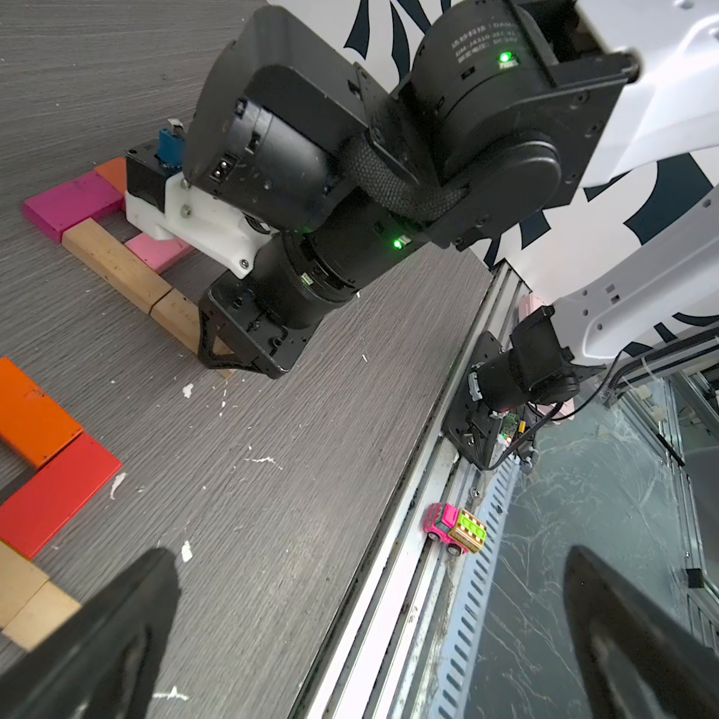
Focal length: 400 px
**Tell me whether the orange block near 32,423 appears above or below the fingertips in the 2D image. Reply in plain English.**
In the 2D image, the orange block near 32,423 is above the fingertips.

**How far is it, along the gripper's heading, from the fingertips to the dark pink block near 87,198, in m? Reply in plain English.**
Along the tool axis, the dark pink block near 87,198 sits beyond the tool tip by 0.263 metres.

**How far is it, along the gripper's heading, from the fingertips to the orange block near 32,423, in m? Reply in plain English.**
Along the tool axis, the orange block near 32,423 sits beyond the tool tip by 0.126 metres.

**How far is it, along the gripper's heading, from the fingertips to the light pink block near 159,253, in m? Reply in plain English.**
Along the tool axis, the light pink block near 159,253 sits beyond the tool tip by 0.262 metres.

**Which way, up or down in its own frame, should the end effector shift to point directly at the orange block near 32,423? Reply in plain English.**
To aim directly at the orange block near 32,423, the end effector must shift, in its own frame, down.

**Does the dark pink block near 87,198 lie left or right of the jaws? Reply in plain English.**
The dark pink block near 87,198 is positioned to the gripper's left.

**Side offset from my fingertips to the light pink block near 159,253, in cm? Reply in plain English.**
The off-center distance of the light pink block near 159,253 from the gripper centerline is 16.4 centimetres to the left.

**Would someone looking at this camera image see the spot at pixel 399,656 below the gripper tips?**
Yes.

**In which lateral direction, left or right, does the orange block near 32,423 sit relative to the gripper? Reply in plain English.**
The lateral correction needed for the orange block near 32,423 is to the left.

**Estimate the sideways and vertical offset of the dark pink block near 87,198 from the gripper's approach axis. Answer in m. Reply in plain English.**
In the gripper frame, pointing the fingers straight at the dark pink block near 87,198 calls for a shift of 0.211 metres to the left and 0.043 metres up.

